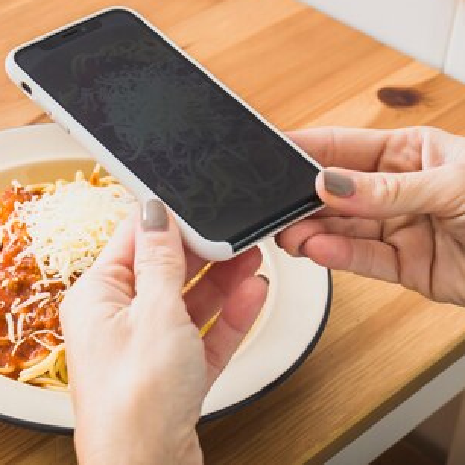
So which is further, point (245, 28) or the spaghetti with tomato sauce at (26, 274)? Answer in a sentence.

I'd go with point (245, 28).

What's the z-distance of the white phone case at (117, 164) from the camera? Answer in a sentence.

It's roughly 79.7 cm from the lens.

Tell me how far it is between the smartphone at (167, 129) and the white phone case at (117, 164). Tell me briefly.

roughly 3.2 cm

